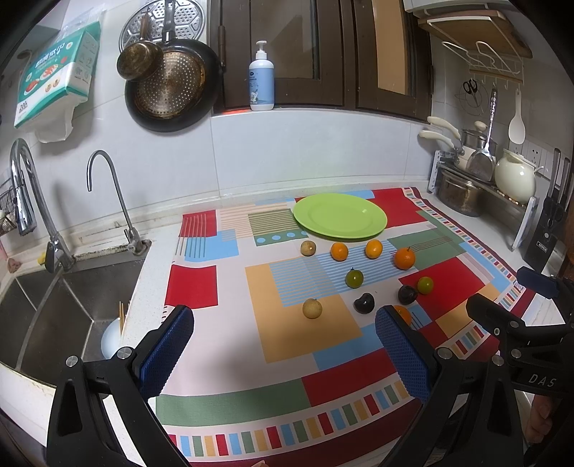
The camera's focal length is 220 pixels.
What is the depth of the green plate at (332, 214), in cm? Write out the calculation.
Actual size ≈ 22.1 cm
Edges: (292, 211), (387, 220)
Apparent size = sqrt((387 - 292)^2 + (220 - 211)^2) = 95 px
Distance = focal length * actual size / apparent size = 220 * 22.1 / 95 = 51.2 cm
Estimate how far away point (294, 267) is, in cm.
37.3
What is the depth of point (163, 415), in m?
0.161
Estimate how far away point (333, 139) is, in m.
0.523
